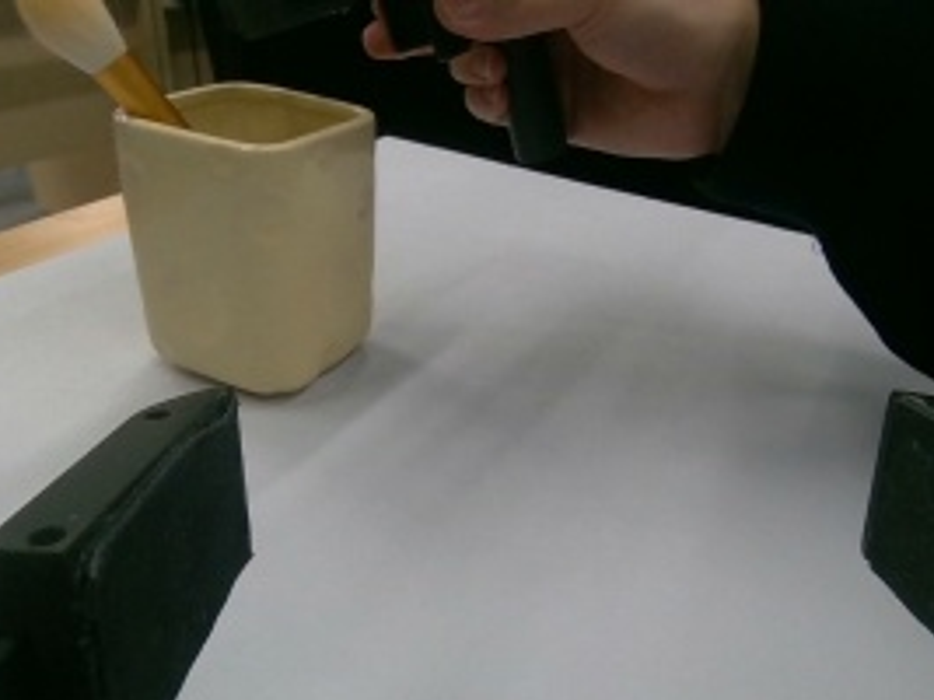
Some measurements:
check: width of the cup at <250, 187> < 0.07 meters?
No.

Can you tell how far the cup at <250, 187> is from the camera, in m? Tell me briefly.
Around 0.275 meters.

